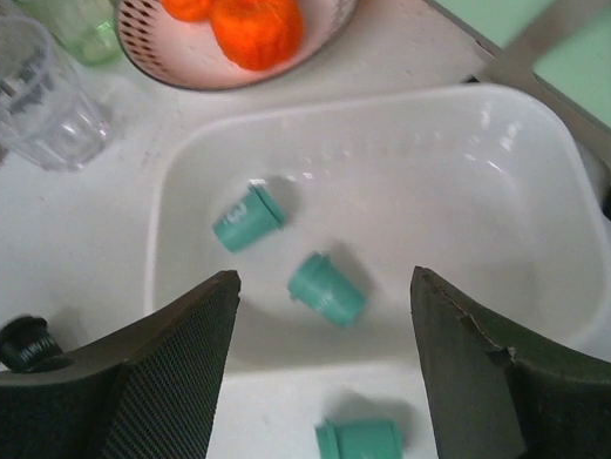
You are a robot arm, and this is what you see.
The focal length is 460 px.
Input: Give an estimate of the distance between the point at column 223, row 68 and the point at column 97, row 284. [mm] Leave out the unit.
Output: 197
Input: Give an estimate of the distance between the point at column 243, row 324 and the point at column 337, row 154. [mm] Leave out the unit.
Output: 132
Input: Give an estimate of the distance between the point at column 293, row 405 and the point at column 113, row 348. [mm] Leave out the unit.
Output: 211
